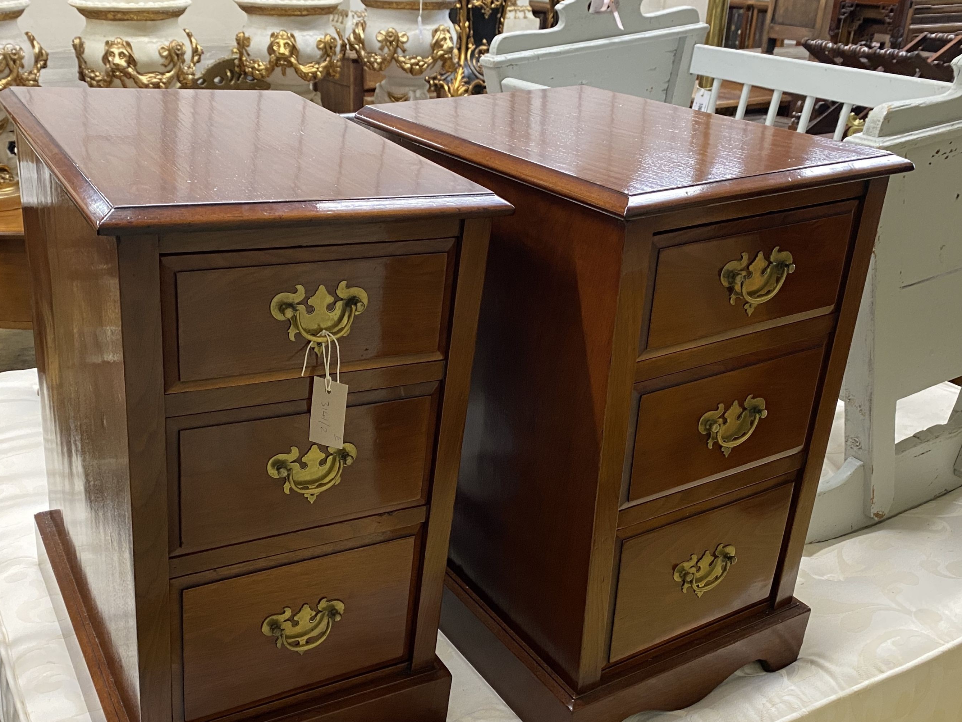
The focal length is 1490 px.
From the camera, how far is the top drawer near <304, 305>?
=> 1.41 m.
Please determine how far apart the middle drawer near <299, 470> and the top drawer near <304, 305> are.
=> 0.18 m.
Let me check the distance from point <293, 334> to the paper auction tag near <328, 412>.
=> 0.09 m.
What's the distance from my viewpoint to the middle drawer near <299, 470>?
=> 1.49 m.
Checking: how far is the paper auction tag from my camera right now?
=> 1.46 m.
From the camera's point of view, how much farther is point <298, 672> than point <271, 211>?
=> 0.30 m.
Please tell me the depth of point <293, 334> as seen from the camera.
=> 1.41 m.
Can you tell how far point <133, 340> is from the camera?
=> 1.34 m.
